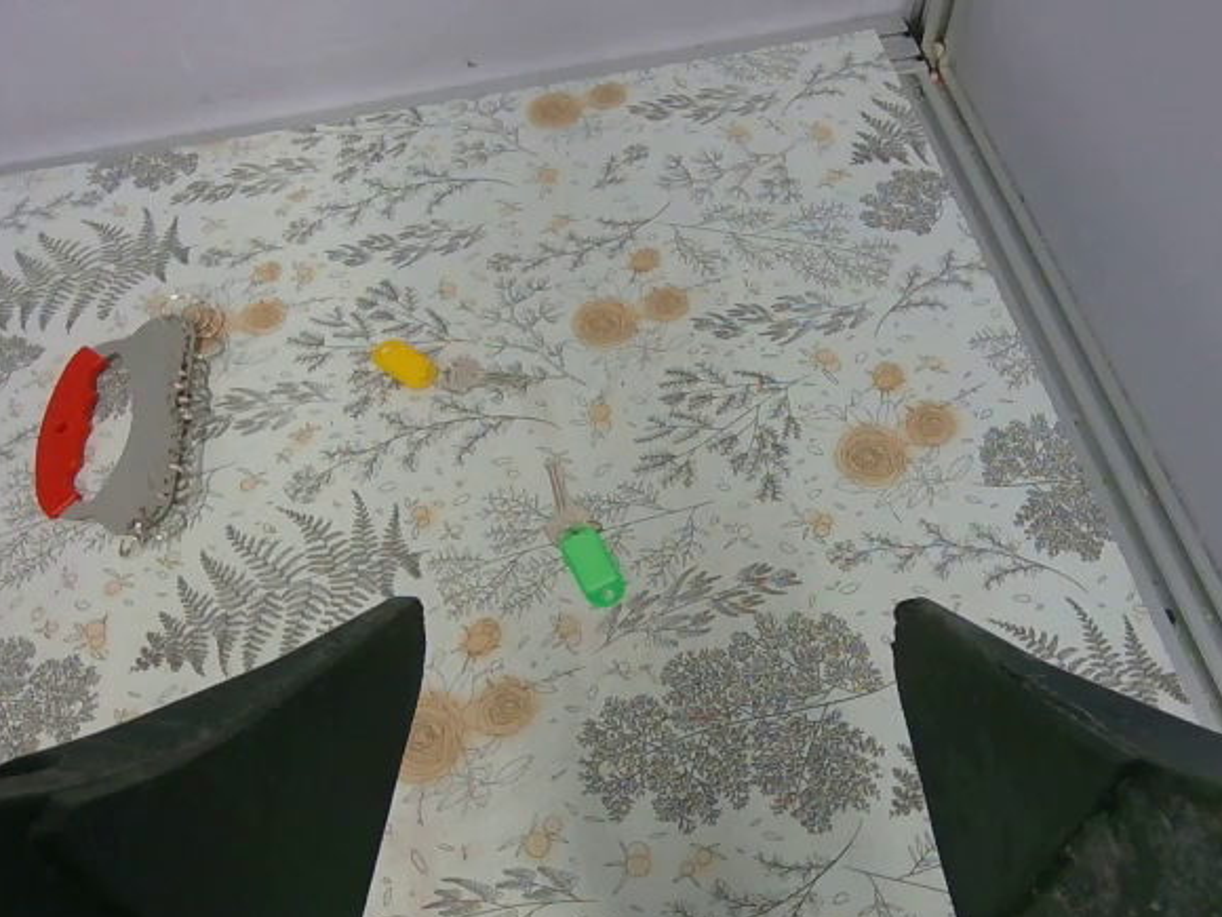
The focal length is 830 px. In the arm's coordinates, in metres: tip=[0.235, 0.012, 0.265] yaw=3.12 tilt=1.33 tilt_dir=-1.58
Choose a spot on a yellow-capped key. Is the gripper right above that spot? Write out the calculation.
Yellow-capped key: at (397, 359)
Where the gripper would land: (692, 803)
Error right in the image ≈ -0.175 m
Error up in the image ≈ 0.256 m
Image right, in the arm's axes = (cos(yaw), sin(yaw)) = (cos(3.12), sin(3.12)) = (-1.000, 0.022)
Image up, in the arm's axes = (-sin(yaw), cos(yaw)) = (-0.022, -1.000)
Move = error right × image right + error up × image up = -0.175 × (-1.000, 0.022) + 0.256 × (-0.022, -1.000) = (0.169, -0.260) m
Target = tip + move = (0.235, 0.012) + (0.169, -0.260) = (0.404, -0.248) m
Distance to move = √(0.169² + (-0.260)²) = 0.310 m
Lined up (within 0.02 m)? 0.310 ≥ 0.02, so no
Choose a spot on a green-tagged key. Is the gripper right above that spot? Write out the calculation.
Green-tagged key: at (572, 528)
Where the gripper would land: (692, 803)
Error right in the image ≈ -0.063 m
Error up in the image ≈ 0.143 m
Image right, in the arm's axes = (cos(yaw), sin(yaw)) = (cos(3.12), sin(3.12)) = (-1.000, 0.022)
Image up, in the arm's axes = (-sin(yaw), cos(yaw)) = (-0.022, -1.000)
Move = error right × image right + error up × image up = -0.063 × (-1.000, 0.022) + 0.143 × (-0.022, -1.000) = (0.060, -0.144) m
Target = tip + move = (0.235, 0.012) + (0.060, -0.144) = (0.295, -0.132) m
Distance to move = √(0.060² + (-0.144)²) = 0.156 m
Lined up (within 0.02 m)? 0.156 ≥ 0.02, so no
